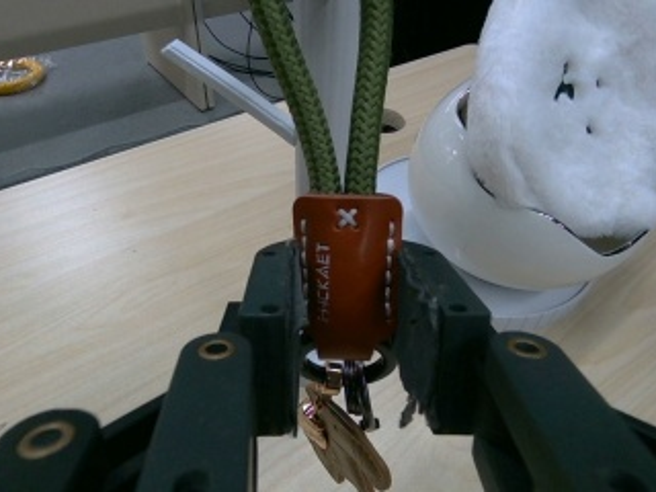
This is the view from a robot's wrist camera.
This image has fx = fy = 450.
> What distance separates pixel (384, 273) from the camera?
Around 0.100 meters
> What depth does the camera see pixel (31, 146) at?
Around 1.474 meters
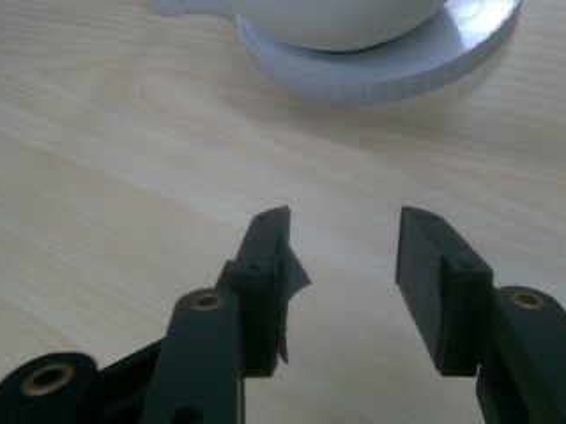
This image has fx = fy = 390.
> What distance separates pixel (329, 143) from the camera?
Around 0.196 meters
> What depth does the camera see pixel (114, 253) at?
Around 0.201 meters
